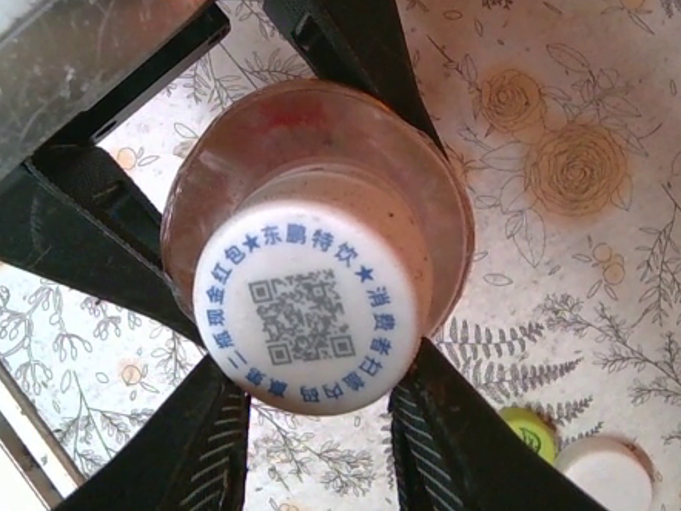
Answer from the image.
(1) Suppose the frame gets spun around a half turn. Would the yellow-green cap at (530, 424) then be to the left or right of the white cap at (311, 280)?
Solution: Left
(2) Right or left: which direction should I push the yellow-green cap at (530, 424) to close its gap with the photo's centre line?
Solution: Left
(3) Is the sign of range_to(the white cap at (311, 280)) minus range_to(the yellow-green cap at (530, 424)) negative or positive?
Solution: Negative
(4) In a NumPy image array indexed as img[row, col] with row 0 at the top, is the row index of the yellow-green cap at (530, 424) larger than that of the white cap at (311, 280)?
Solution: Yes
